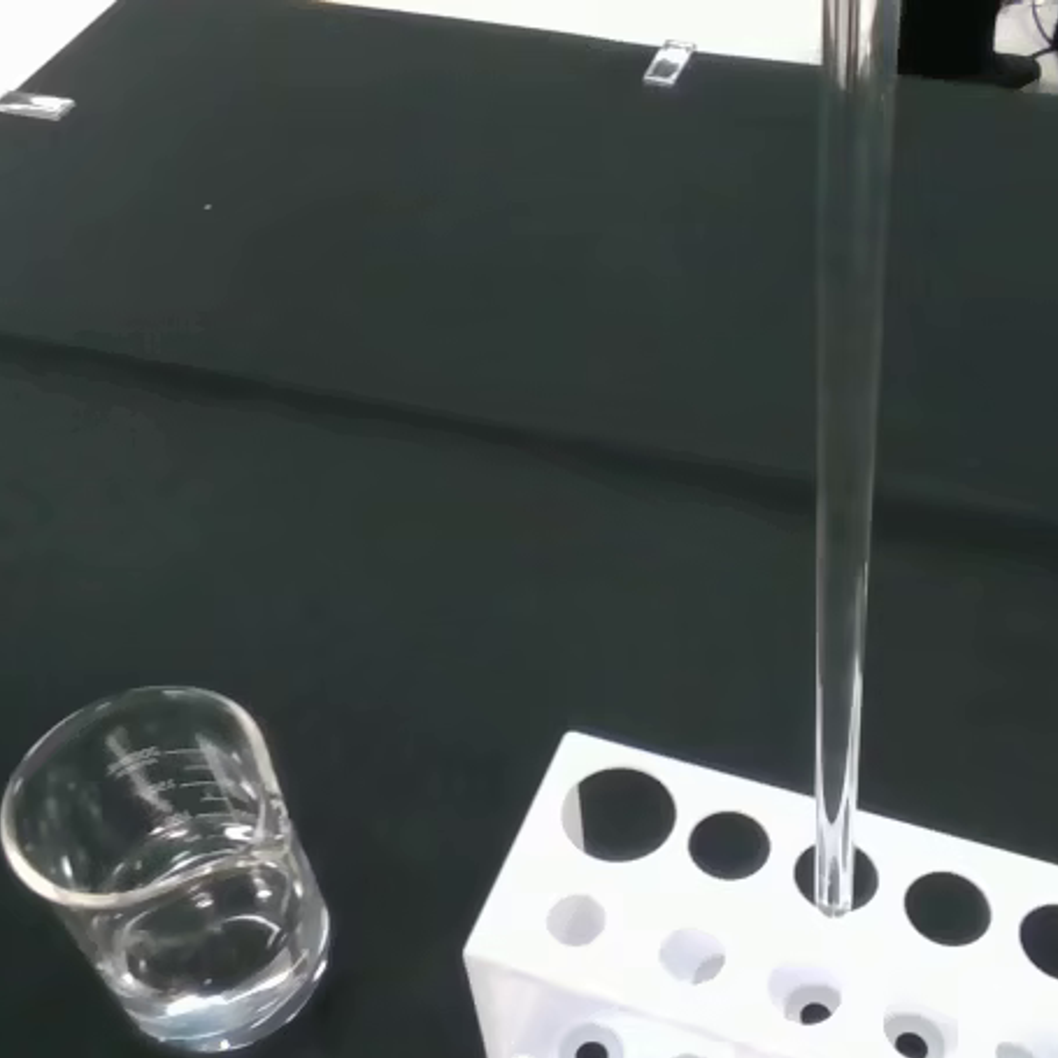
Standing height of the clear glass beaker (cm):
10.0
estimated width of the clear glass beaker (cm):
6.2
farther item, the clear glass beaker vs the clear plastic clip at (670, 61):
clear plastic clip
